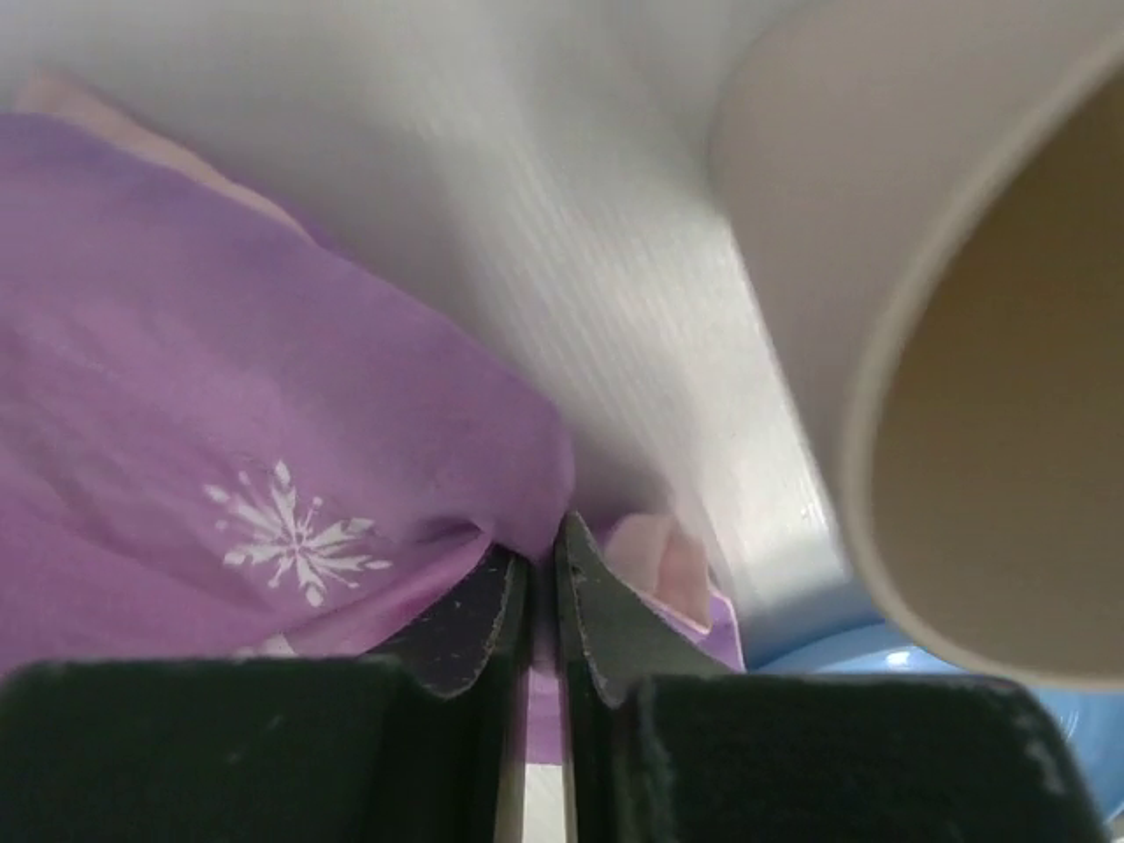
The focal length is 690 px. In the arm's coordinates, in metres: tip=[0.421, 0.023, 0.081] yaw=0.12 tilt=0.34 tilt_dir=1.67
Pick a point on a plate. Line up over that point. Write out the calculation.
Plate: pixel (1091, 719)
Where the gripper would land: (545, 382)
Error right in the image ≈ 0.232 m
Error up in the image ≈ -0.157 m
Image right, in the arm's axes = (cos(yaw), sin(yaw)) = (cos(0.12), sin(0.12)) = (0.993, 0.120)
Image up, in the arm's axes = (-sin(yaw), cos(yaw)) = (-0.120, 0.993)
Move = error right · image right + error up · image up = 0.232 · (0.993, 0.120) + (-0.157) · (-0.120, 0.993) = (0.249, -0.128) m
Target = tip + move = (0.421, 0.023) + (0.249, -0.128) = (0.670, -0.105) m
Length of the move = √(0.249² + (-0.128)²) = 0.280 m
Already lined up (within 0.02 m)? 0.280 ≥ 0.02, so no
